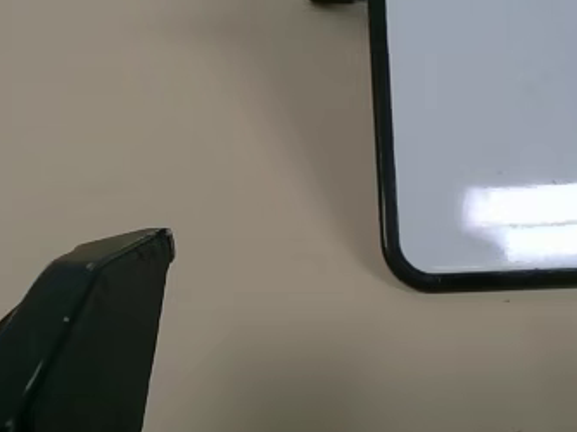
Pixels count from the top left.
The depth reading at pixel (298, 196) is 8.3 inches.
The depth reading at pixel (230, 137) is 9.0 inches.
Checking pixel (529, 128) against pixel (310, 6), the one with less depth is pixel (529, 128).
